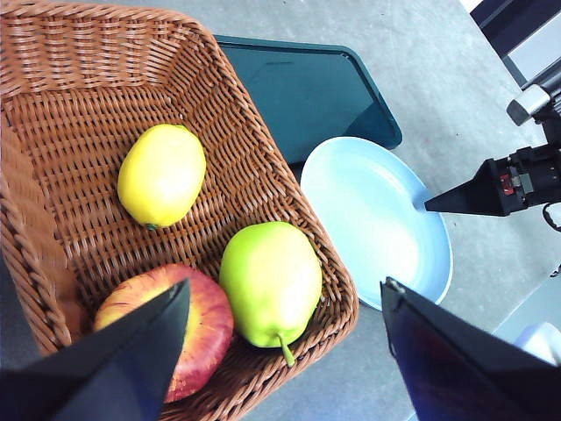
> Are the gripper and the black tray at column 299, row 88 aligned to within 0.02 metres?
No
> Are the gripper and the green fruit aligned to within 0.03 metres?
No
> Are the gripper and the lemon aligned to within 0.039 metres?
No
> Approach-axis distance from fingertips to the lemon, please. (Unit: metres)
0.147 metres
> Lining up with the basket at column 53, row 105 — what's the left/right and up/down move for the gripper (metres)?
0.177 metres left; 0.040 metres up
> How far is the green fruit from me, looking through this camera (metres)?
0.244 metres
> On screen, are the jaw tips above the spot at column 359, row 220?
No
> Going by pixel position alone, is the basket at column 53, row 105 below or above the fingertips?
Above
